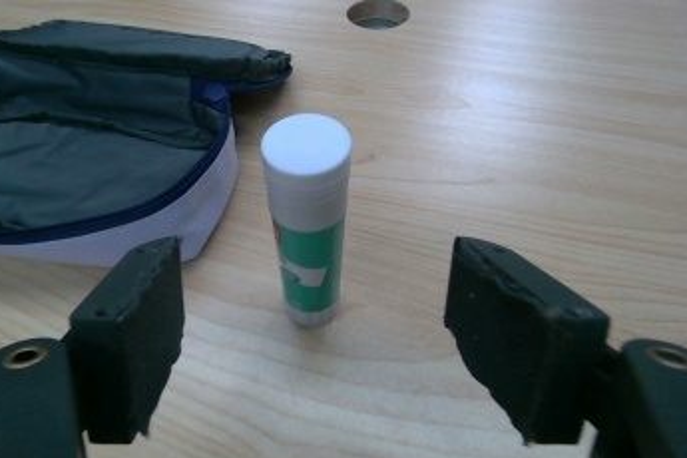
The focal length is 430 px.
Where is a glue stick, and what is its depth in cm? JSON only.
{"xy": [305, 220], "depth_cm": 13.3}
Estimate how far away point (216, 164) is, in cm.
20.7
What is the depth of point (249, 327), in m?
0.194
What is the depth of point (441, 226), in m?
0.219
